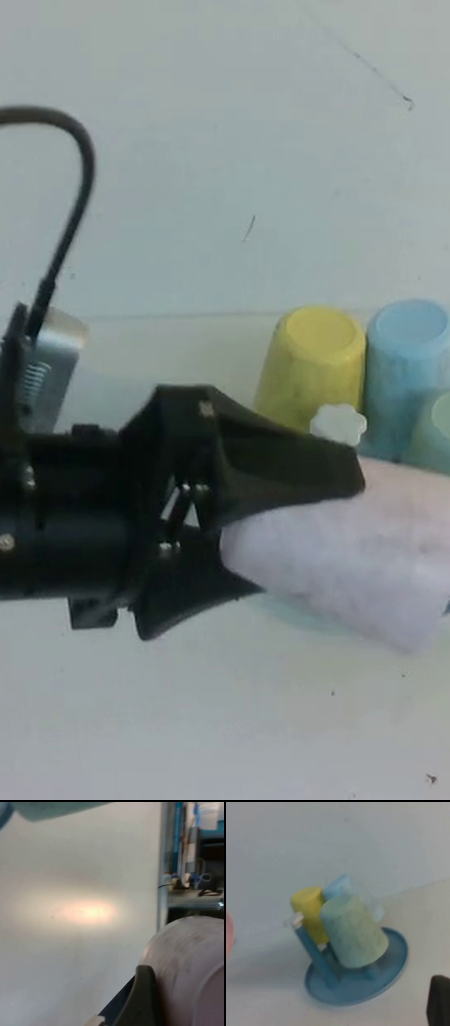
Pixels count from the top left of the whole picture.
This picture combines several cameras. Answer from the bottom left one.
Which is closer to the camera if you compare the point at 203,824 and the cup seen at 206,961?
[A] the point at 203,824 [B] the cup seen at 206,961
B
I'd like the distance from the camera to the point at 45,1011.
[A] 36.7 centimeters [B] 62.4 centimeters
A
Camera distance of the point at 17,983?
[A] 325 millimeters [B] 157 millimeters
A
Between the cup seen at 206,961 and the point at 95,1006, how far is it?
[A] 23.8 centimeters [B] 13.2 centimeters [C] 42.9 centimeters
C
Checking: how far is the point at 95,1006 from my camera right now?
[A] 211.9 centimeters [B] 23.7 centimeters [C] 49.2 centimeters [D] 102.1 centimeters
C
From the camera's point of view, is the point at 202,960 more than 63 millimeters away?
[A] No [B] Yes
B
